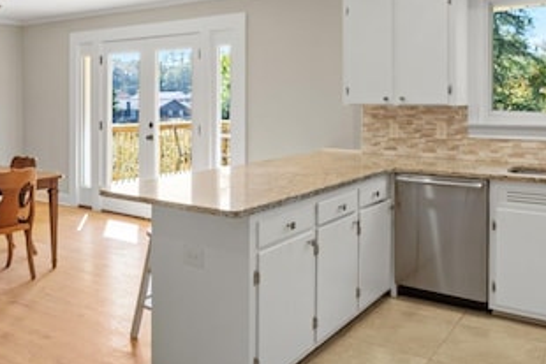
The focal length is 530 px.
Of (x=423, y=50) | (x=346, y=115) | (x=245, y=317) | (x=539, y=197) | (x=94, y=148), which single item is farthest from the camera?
(x=94, y=148)

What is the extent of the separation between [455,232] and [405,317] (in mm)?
587

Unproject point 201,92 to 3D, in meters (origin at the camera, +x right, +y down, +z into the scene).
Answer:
(-0.71, -0.93, 5.32)

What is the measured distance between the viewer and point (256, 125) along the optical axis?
495cm

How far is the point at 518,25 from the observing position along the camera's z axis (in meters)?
3.44

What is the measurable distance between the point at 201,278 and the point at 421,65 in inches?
83.4

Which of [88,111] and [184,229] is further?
[88,111]

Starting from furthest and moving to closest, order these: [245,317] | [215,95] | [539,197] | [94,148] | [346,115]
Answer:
[94,148], [215,95], [346,115], [539,197], [245,317]

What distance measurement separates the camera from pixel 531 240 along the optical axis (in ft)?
9.75

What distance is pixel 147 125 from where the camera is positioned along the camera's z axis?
234 inches

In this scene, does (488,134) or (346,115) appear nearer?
(488,134)

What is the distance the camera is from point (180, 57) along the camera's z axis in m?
5.50

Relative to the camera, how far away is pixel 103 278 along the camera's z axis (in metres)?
4.10

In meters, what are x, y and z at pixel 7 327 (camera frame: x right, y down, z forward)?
(-1.51, 0.82, 3.29)

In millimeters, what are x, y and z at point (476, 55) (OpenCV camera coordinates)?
(1449, -904, 3556)

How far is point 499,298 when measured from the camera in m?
3.15

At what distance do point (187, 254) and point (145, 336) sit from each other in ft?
3.09

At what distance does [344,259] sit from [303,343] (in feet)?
1.67

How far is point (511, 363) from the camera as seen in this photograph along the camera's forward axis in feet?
8.77

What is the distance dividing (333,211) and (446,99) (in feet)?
4.20

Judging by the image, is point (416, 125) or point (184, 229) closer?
point (184, 229)

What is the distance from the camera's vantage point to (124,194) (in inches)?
96.3

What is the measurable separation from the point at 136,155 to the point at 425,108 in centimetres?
357
